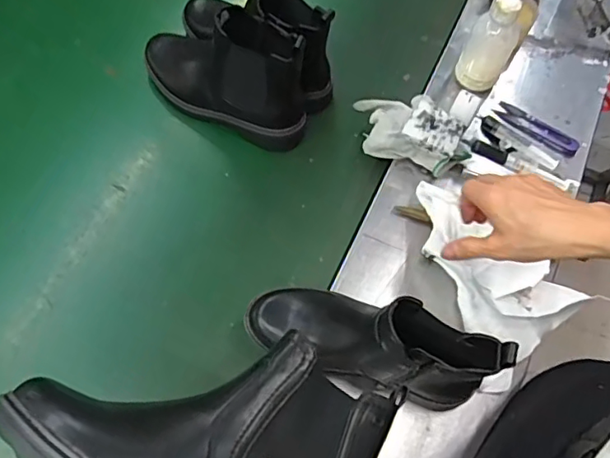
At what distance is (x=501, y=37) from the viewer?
2.264ft

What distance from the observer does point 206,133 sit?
2.482 feet

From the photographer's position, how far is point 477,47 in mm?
712

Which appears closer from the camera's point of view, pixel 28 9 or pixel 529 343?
pixel 529 343

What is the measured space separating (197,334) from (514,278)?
1.187ft

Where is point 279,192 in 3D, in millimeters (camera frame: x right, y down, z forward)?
(-34, -49, 721)

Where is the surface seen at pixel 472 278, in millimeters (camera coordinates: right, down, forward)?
(180, 53, 581)

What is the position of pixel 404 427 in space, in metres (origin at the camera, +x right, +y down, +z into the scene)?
(0.104, 0.207, 0.565)

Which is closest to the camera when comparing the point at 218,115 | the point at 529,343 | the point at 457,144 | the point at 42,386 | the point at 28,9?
the point at 42,386

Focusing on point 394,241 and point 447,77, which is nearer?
point 394,241

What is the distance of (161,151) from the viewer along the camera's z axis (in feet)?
2.424

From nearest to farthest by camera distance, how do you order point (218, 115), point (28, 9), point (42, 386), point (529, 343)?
point (42, 386) → point (529, 343) → point (218, 115) → point (28, 9)

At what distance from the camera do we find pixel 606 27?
0.797 metres

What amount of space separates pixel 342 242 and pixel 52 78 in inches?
19.04

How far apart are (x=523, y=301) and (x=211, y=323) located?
1.167 feet

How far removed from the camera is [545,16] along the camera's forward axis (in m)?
0.844

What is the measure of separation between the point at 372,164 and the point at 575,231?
0.328 meters

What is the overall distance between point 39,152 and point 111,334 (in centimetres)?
27.9

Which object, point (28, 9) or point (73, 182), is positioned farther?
point (28, 9)

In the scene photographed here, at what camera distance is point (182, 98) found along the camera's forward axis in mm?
751

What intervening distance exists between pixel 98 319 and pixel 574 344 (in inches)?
52.32

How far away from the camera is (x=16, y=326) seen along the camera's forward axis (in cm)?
62.8

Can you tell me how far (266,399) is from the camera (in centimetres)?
35.9
